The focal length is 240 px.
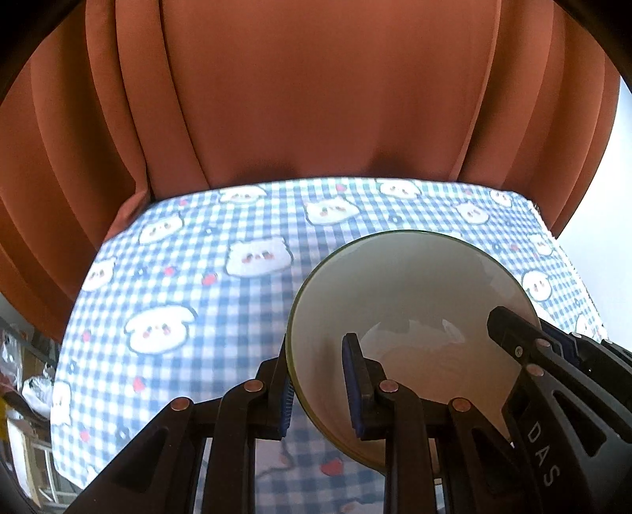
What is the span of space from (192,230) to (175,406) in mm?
398

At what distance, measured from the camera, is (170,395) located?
0.725 feet

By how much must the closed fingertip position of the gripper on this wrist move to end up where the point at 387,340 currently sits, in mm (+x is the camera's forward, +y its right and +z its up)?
(2, 40, -2)

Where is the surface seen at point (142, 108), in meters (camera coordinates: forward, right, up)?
(0.261, -0.304, 0.290)

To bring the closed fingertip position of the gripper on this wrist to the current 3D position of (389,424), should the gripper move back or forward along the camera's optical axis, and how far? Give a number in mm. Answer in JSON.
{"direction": "back", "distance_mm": 68}

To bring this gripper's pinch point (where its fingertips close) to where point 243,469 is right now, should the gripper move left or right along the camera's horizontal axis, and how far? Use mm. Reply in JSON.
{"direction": "left", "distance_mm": 18}

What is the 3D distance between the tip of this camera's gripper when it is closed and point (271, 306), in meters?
0.18

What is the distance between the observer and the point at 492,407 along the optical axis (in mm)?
84

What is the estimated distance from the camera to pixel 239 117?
1.160 feet

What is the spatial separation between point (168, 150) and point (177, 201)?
124 mm

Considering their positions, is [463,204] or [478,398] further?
[463,204]

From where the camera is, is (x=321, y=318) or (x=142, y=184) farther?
(x=142, y=184)

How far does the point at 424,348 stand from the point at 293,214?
1.146 feet

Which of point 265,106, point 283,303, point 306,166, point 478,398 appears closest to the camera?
point 478,398

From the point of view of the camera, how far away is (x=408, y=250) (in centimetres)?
13.0

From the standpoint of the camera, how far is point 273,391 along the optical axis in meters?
0.08

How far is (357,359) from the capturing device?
0.301 feet

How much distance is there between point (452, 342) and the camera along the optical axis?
125 millimetres

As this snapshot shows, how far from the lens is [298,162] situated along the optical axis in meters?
0.46

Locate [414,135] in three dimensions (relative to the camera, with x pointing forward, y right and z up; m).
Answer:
(0.420, 0.203, 0.297)

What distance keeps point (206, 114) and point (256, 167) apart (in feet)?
0.52

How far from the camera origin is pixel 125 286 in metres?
0.31

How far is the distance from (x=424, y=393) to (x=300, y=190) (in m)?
0.44

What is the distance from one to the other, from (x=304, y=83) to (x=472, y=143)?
0.43 m

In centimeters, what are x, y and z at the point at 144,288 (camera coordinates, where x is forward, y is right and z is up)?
(31.1, -27.3, -2.0)

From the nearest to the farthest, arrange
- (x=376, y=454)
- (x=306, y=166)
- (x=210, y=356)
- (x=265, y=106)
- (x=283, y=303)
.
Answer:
(x=376, y=454) < (x=210, y=356) < (x=283, y=303) < (x=265, y=106) < (x=306, y=166)

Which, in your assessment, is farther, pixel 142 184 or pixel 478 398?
pixel 142 184
